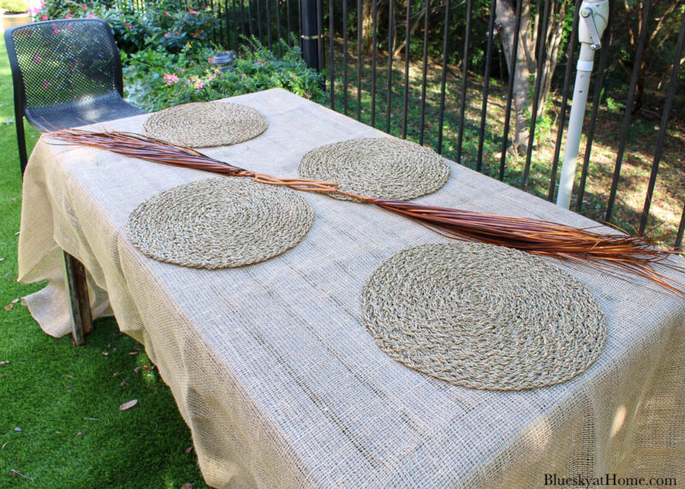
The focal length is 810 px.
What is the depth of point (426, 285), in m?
1.980
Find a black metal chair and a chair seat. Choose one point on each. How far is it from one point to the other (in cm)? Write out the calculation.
Black metal chair: pixel (65, 75), depth: about 355.8 cm
Chair seat: pixel (80, 113), depth: about 351.5 cm
Offset in the image plane: about 19.1 cm
Depth offset = 355.8 - 351.5 = 4.3 cm
Distance = sqrt(offset in the image plane^2 + depth offset^2) = sqrt(19.1^2 + 4.3^2) = 19.6 cm
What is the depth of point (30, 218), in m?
2.688
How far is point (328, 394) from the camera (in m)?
1.788
